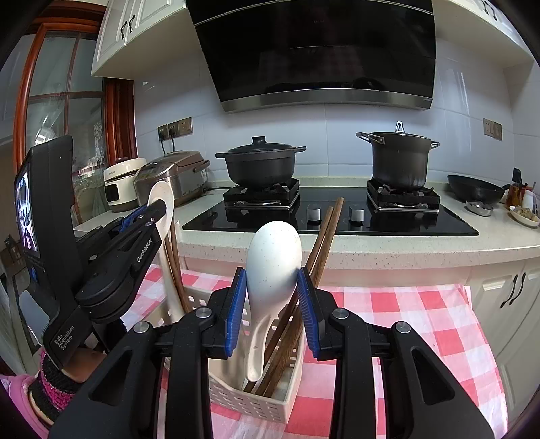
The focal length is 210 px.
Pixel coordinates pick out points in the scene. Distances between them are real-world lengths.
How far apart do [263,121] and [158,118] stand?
0.659 metres

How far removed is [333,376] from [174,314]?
22.2 cm

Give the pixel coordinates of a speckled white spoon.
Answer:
[273, 257]

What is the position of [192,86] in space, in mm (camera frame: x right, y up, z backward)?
(-418, 726, -872)

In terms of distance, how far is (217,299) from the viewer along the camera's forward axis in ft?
0.306

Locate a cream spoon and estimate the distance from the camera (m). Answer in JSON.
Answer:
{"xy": [164, 198], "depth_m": 0.206}

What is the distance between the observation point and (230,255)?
0.427 m

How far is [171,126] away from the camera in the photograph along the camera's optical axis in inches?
38.61

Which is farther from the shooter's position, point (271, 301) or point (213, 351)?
point (271, 301)

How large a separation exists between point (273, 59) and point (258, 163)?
0.434 m

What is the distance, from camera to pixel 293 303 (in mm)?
174

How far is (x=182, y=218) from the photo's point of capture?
2.079 feet

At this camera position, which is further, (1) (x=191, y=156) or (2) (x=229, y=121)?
(2) (x=229, y=121)

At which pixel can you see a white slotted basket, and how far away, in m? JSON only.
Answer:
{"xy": [250, 402], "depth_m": 0.139}

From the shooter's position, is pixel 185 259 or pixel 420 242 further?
pixel 185 259

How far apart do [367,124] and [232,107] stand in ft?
1.933

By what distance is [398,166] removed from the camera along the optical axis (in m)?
0.487

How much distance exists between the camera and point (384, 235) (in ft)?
1.312

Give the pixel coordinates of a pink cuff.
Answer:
[47,388]

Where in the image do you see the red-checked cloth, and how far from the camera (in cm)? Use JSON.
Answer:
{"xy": [422, 321], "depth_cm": 26.9}

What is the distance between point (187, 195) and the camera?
0.794 metres

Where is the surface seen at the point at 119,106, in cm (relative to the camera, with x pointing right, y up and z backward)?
(-100.8, 77.8, -94.9)
